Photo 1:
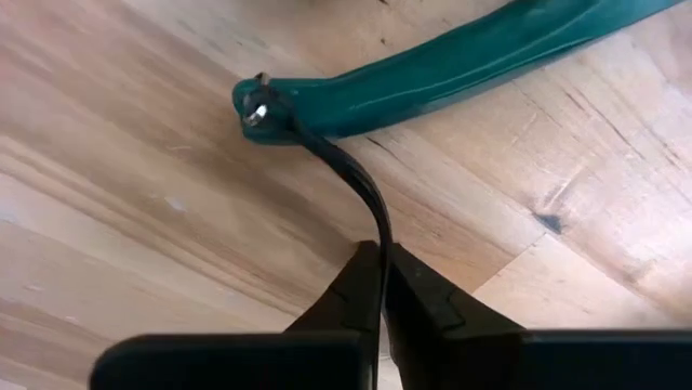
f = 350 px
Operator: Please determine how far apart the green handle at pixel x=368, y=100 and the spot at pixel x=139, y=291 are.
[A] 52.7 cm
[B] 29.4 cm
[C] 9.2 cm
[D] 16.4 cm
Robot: C
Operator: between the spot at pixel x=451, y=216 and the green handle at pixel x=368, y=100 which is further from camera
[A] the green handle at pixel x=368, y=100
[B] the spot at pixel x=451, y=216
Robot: B
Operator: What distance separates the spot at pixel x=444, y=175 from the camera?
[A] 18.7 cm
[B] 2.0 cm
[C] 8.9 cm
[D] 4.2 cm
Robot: C
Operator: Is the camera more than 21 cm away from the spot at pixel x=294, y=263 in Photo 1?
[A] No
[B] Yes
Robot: A
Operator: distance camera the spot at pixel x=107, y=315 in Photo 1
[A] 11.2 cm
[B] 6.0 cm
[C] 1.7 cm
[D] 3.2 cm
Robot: A
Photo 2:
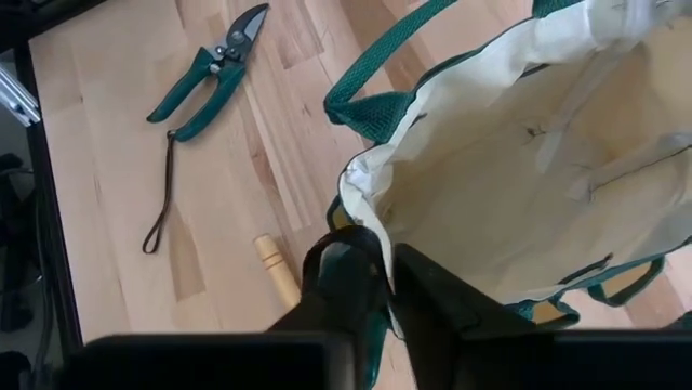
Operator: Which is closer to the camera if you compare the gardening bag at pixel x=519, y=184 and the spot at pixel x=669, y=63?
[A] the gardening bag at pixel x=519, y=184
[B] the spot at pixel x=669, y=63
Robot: B
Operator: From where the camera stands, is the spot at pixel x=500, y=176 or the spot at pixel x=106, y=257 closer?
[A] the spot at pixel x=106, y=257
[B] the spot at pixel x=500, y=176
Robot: B
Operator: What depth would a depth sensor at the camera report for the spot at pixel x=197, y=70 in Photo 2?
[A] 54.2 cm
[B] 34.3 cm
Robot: B
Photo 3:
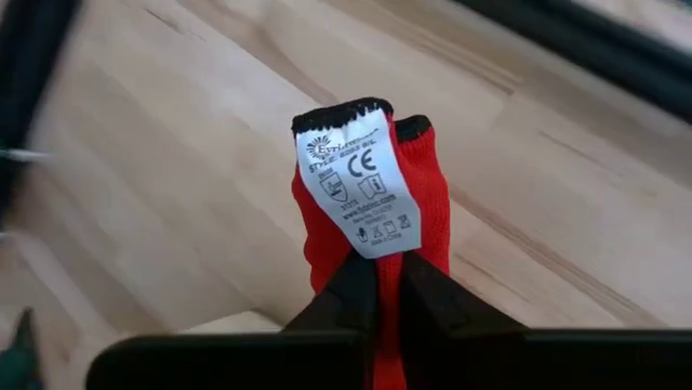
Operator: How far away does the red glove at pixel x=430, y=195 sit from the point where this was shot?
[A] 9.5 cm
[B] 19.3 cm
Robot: A
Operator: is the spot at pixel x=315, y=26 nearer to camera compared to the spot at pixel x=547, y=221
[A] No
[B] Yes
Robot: A
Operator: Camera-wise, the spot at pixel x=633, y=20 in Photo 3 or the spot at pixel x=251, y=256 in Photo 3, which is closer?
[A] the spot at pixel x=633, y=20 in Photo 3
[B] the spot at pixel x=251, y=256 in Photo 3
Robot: A
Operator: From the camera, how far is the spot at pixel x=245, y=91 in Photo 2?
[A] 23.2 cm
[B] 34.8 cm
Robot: B
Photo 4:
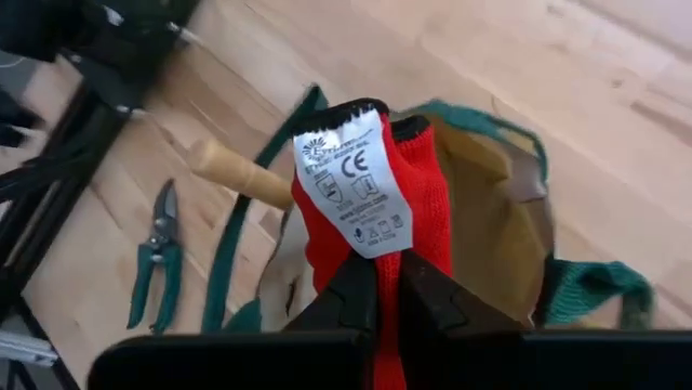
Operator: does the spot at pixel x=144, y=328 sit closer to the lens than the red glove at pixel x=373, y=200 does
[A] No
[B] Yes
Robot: A
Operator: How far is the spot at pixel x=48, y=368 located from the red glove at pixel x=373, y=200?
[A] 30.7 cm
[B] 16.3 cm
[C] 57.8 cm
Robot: C
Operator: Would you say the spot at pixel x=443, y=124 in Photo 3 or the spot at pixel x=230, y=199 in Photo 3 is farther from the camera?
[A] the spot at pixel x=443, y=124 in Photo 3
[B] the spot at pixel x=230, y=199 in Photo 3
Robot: B
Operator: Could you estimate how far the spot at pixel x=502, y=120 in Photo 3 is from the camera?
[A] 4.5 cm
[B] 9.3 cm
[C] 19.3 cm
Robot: C
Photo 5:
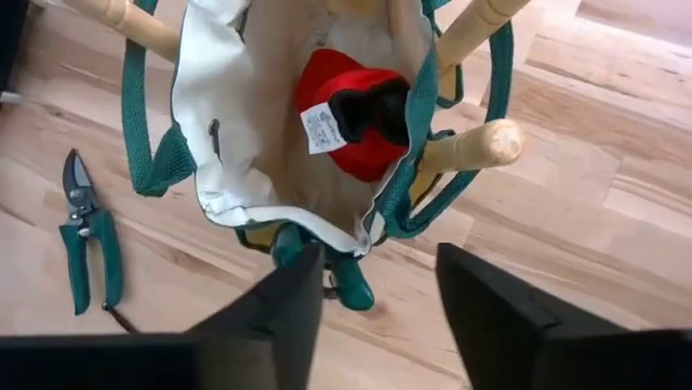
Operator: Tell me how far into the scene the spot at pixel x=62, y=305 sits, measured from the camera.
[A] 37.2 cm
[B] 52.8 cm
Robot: A
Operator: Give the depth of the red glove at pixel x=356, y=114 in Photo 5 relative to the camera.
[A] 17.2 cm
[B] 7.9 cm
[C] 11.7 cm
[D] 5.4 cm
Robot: A
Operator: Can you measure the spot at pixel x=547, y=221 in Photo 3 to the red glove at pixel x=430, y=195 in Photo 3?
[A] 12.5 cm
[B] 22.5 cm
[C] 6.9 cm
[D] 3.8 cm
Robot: A
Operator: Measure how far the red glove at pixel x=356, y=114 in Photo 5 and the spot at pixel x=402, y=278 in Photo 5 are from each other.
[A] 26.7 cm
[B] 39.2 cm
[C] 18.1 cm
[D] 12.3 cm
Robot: C
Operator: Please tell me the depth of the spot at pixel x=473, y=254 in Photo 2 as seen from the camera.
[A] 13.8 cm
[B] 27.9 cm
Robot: B
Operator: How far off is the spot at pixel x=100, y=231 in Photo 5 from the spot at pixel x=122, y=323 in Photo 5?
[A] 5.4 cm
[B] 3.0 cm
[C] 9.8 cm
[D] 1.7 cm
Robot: C
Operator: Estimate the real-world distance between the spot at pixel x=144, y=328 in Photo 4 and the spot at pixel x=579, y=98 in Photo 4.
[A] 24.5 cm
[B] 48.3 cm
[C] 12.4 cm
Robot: B
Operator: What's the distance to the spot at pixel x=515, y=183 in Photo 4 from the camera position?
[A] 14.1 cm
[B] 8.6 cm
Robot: A
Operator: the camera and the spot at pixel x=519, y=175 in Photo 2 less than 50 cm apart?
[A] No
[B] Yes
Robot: B
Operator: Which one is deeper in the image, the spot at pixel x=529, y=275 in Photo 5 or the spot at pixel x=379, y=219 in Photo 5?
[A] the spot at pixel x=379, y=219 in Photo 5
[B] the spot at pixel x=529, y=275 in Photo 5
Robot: B
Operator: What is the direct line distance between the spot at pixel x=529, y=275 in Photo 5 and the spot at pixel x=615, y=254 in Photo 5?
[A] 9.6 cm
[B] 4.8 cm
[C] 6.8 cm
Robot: C
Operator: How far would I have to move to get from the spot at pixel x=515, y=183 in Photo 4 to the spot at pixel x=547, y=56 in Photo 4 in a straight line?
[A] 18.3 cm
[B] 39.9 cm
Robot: A
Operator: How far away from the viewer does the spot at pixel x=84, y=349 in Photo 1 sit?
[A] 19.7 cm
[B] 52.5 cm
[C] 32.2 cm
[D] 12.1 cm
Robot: D
